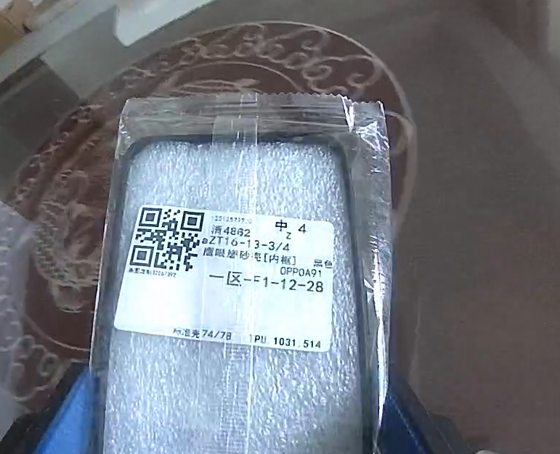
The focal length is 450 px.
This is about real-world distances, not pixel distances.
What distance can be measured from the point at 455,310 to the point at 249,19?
0.964 feet

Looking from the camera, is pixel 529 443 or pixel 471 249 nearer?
pixel 529 443

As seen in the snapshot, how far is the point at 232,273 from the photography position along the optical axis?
122 millimetres

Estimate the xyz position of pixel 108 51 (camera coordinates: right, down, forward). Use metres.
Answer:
(-0.182, -0.196, 0.437)

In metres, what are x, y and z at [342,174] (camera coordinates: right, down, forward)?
(0.020, -0.016, 0.138)

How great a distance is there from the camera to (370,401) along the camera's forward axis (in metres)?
0.107

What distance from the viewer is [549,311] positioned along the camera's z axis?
16.4 centimetres

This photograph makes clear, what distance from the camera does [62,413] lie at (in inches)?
3.41

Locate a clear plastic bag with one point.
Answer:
[234,409]

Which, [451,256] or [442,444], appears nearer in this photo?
[442,444]

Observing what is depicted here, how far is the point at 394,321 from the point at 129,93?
0.992 feet

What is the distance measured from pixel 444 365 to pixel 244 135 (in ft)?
0.394

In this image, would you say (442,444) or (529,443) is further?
(529,443)

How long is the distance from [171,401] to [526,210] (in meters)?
0.175

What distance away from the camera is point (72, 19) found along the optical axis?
203.5 centimetres

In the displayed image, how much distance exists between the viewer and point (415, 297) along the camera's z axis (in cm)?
19.0

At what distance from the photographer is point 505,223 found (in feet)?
0.625

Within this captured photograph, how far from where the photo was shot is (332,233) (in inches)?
5.07
